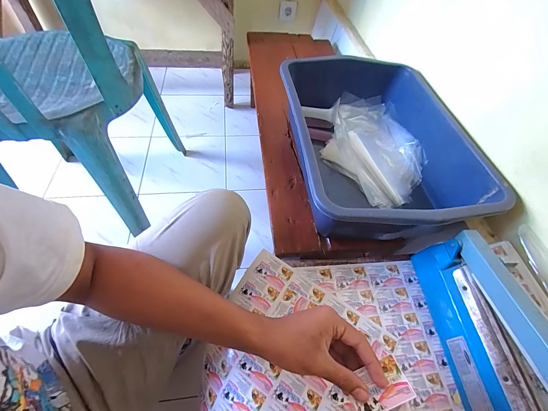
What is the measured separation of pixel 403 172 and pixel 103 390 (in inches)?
28.37

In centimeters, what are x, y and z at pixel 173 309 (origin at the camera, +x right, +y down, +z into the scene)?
(-12.1, 12.5, 31.9)

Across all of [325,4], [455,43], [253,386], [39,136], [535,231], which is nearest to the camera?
[253,386]

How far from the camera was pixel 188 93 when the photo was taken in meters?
1.318

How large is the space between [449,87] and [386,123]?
0.434 meters

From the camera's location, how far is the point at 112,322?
0.371 metres

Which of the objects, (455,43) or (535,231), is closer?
(535,231)

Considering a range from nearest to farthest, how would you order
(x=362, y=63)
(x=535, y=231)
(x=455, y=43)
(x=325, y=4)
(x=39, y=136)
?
(x=535, y=231), (x=39, y=136), (x=362, y=63), (x=455, y=43), (x=325, y=4)

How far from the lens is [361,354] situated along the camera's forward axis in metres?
0.302

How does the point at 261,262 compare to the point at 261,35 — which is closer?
the point at 261,262

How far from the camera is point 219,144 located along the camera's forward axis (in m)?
1.100

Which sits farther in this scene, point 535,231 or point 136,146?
point 136,146

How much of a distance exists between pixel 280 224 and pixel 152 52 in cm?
109.7

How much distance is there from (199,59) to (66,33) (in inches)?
22.30

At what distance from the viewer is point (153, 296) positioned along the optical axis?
12.62 inches

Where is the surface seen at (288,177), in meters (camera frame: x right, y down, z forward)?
(0.035, -0.068, 0.637)

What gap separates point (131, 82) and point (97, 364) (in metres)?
0.530

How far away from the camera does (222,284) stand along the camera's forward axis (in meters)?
0.422

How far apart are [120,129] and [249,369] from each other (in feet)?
3.609

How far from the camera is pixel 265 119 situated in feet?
2.503

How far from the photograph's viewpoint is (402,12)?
894 millimetres

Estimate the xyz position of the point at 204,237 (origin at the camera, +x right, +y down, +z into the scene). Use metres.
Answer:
(-0.103, 0.047, 0.395)

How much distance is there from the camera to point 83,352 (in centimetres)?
36.4
